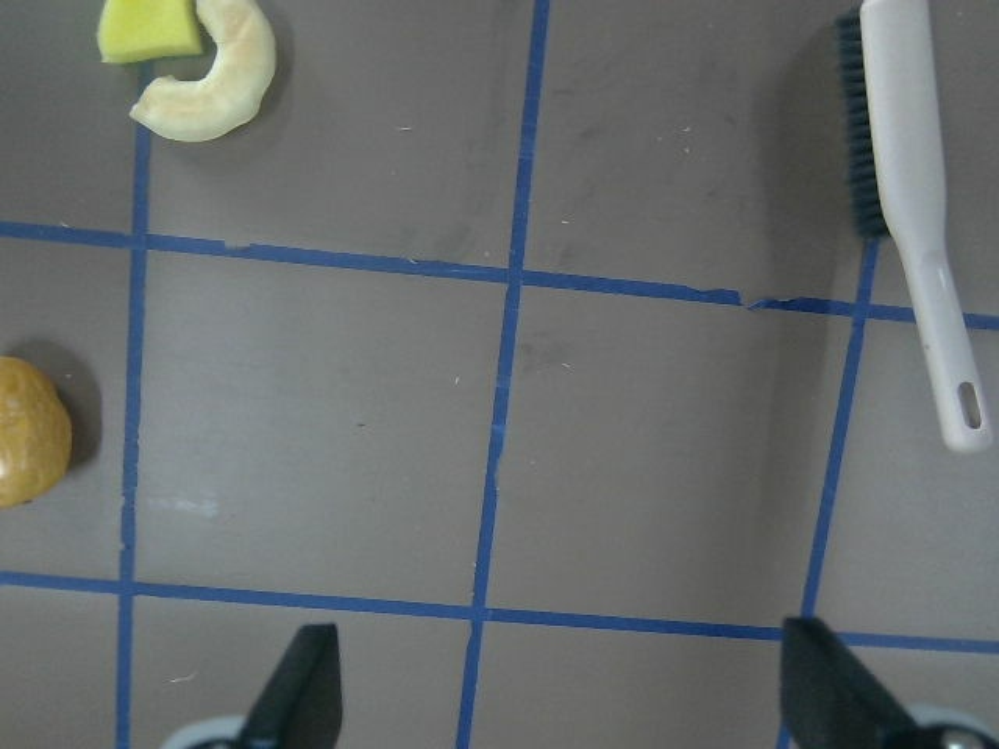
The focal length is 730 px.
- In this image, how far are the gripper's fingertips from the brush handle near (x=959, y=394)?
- About 37.2 centimetres.
